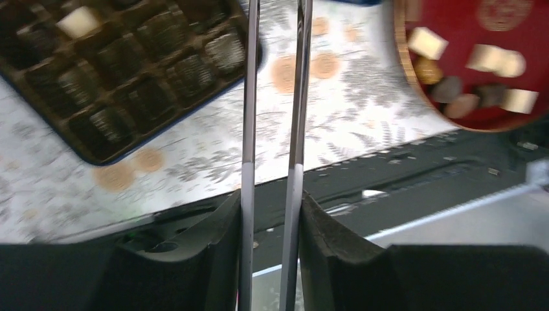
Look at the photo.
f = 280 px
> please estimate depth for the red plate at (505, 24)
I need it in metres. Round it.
0.32
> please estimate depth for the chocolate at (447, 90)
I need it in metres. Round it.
0.32
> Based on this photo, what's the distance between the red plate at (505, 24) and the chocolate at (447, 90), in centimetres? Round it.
11
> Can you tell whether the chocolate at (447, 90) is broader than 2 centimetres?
yes
